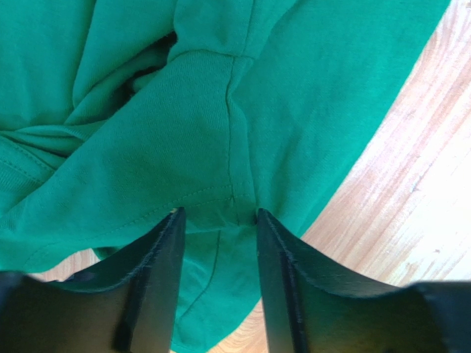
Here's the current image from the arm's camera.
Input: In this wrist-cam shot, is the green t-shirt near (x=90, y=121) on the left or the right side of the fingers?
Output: left
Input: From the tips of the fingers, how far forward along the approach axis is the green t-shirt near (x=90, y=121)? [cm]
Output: about 3.7 centimetres
